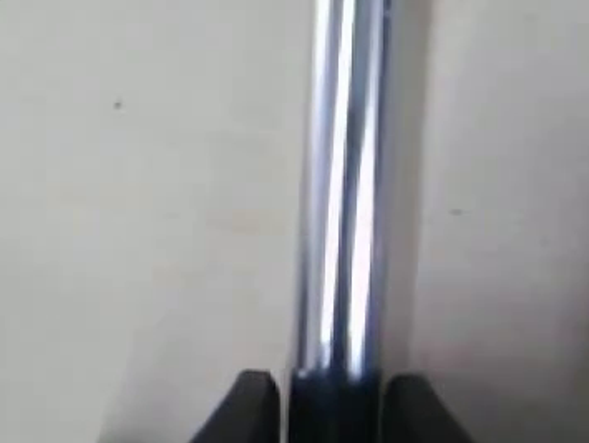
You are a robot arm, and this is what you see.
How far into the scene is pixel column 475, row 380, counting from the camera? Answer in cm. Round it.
12cm
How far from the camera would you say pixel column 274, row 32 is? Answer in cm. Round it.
13cm
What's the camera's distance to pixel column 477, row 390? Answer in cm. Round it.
12cm
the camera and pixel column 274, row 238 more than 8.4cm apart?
yep
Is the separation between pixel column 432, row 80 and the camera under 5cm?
nope
